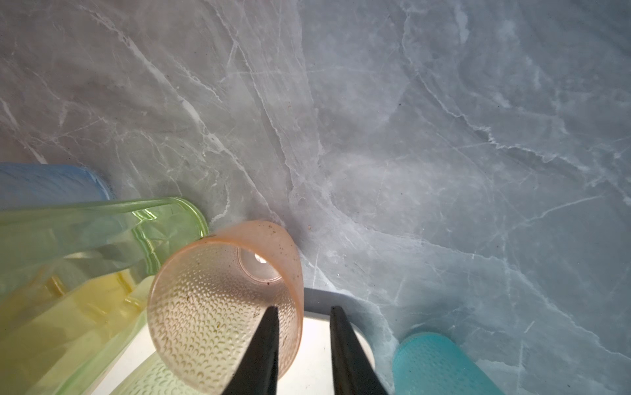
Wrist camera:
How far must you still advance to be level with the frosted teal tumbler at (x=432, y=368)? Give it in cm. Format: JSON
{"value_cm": 2.1}
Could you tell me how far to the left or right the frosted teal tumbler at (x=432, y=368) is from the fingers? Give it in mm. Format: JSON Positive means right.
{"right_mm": 86}
